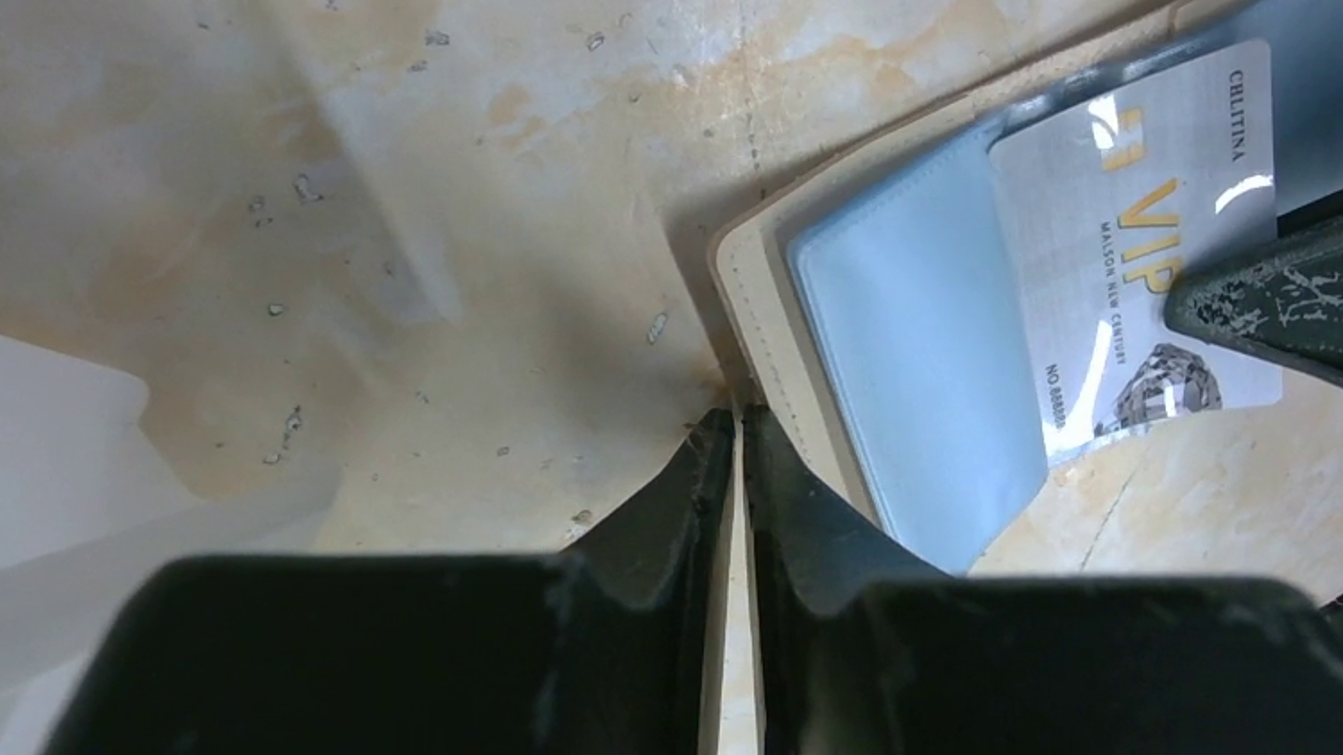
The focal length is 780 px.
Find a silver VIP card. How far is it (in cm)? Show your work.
Location: (1136, 190)
Endpoints: (1018, 278), (1274, 227)
Size in the image = √((1274 - 1018)² + (278 - 227)²) = 261 px
True size ≈ 5.7 cm
Depth = focal length · true size / size in the image = 780 · 5.7 / 261 = 17.0 cm
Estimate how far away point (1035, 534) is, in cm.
20.4
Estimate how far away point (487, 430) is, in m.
0.135
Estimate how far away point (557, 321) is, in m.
0.132
